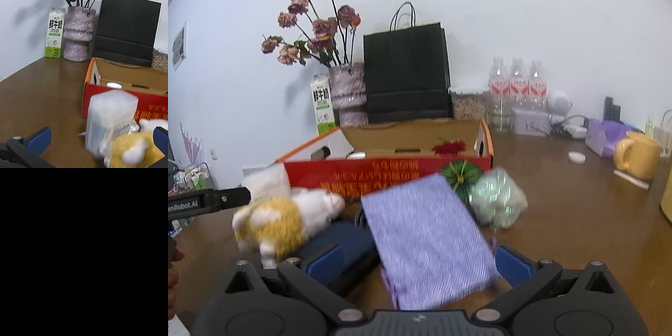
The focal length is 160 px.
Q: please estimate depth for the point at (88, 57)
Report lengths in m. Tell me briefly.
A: Estimated at 0.763 m.
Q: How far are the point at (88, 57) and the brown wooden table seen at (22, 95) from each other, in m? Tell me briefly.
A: About 0.465 m, straight-line.
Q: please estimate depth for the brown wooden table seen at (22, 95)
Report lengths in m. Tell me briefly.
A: 0.354 m or so.
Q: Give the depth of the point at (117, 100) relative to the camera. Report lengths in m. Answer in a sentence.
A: The camera is 0.204 m from the point at (117, 100).
